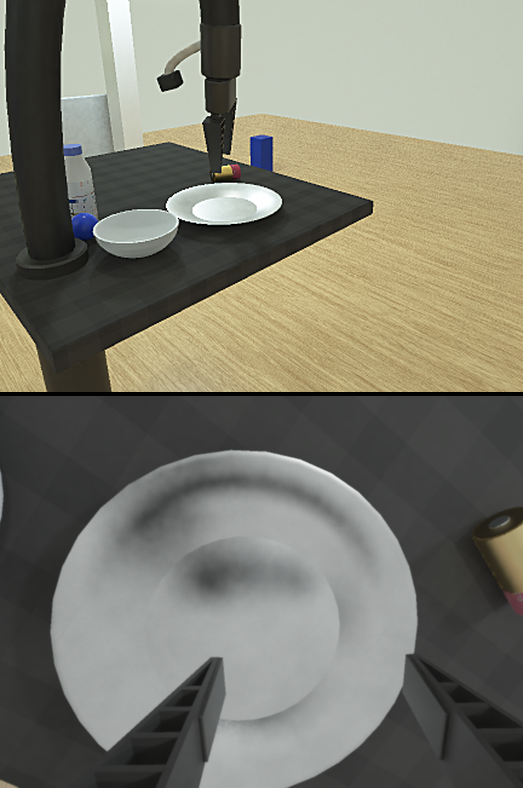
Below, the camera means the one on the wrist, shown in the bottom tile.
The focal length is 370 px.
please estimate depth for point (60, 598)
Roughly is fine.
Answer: about 19 cm
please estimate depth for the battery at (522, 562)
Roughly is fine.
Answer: about 20 cm
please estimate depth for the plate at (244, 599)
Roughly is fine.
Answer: about 22 cm
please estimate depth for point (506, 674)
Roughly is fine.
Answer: about 26 cm
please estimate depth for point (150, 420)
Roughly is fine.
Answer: about 19 cm
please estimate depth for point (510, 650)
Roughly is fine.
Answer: about 25 cm
